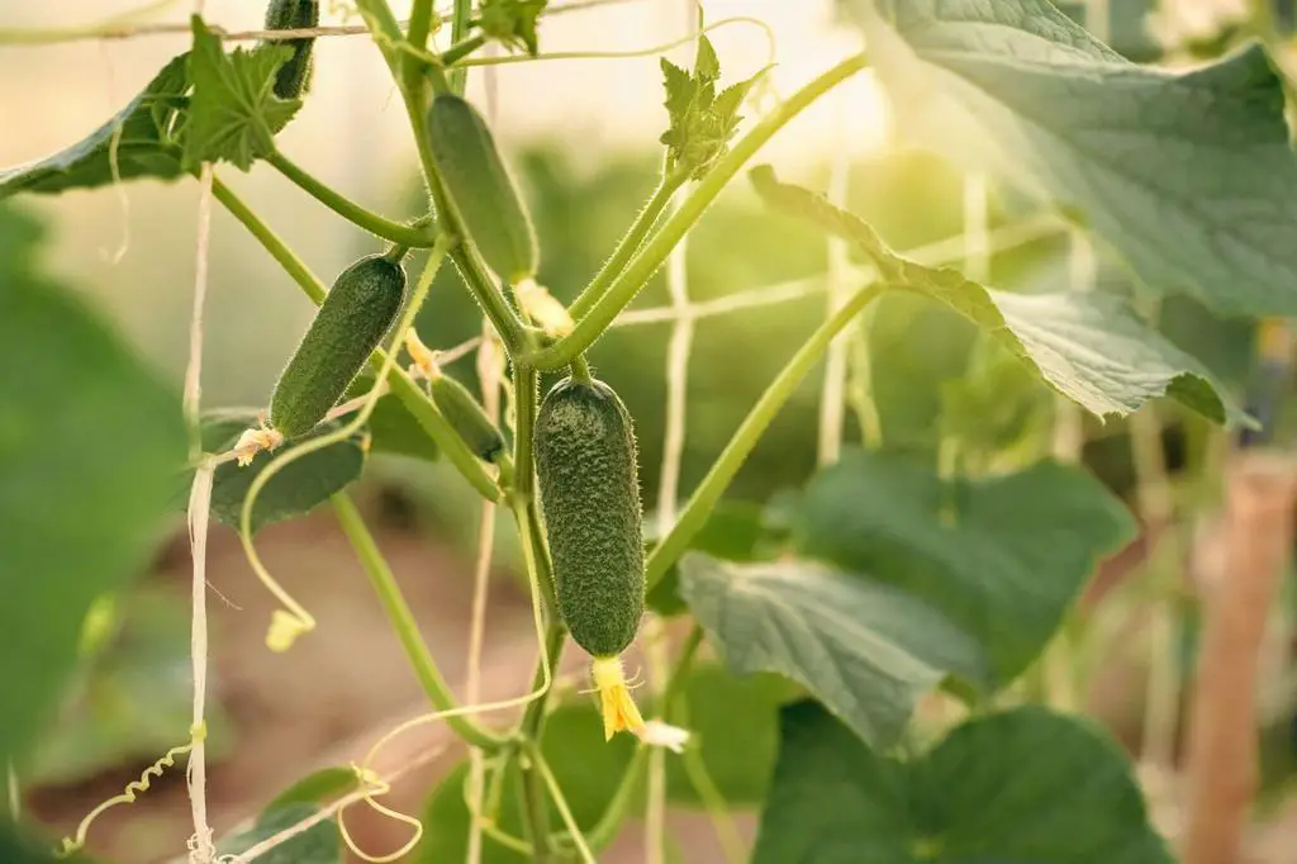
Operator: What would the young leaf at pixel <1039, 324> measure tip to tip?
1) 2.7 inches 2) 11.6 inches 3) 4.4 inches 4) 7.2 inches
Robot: 4
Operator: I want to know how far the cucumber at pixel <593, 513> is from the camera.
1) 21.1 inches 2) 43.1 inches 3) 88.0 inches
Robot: 1
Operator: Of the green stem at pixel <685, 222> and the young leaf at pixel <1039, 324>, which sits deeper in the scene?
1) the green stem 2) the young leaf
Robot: 2
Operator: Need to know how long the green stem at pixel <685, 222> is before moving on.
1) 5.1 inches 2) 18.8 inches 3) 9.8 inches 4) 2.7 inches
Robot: 1
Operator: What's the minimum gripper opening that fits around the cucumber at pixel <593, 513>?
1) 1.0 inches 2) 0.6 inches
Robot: 1
